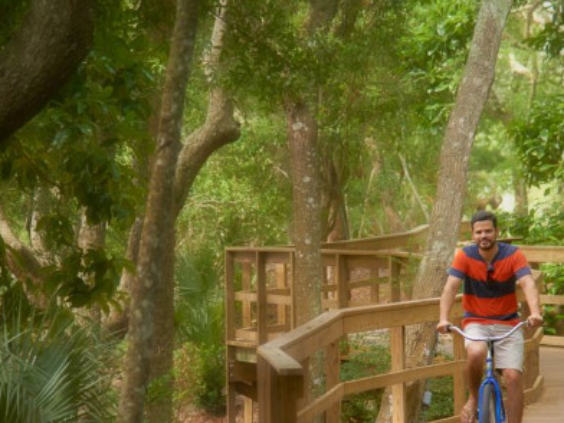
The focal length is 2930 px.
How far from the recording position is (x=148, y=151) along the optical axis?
19.8 metres

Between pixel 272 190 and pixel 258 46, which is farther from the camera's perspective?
pixel 272 190

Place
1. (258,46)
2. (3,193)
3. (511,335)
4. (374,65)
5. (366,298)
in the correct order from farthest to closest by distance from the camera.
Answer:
(366,298) > (374,65) > (3,193) > (258,46) > (511,335)

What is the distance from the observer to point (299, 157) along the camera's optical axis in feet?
122

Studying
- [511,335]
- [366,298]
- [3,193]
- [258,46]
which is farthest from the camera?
[366,298]

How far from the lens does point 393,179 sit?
78.2 meters

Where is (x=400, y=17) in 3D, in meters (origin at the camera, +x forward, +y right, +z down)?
(42.40, 1.72, -2.80)

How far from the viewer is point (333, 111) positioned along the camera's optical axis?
3941 cm

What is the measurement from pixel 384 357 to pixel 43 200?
535cm

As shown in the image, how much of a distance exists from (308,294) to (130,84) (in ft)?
55.2

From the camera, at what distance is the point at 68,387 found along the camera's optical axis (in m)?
19.0

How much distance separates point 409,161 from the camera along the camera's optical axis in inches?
3008

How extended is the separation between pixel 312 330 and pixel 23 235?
36928mm

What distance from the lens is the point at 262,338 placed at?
119 ft

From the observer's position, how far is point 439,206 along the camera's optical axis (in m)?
32.3

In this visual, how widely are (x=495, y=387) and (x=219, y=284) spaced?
35.9m

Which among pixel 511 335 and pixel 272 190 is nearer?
pixel 511 335

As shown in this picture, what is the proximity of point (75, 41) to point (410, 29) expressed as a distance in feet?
99.7

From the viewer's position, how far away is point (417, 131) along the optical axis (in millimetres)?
61089

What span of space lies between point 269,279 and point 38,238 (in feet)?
18.6

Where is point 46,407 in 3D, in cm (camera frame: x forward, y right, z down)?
(1846, -148, 124)

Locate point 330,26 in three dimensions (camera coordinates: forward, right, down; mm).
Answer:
(38082, 626, -2399)

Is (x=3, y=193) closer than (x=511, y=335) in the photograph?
No
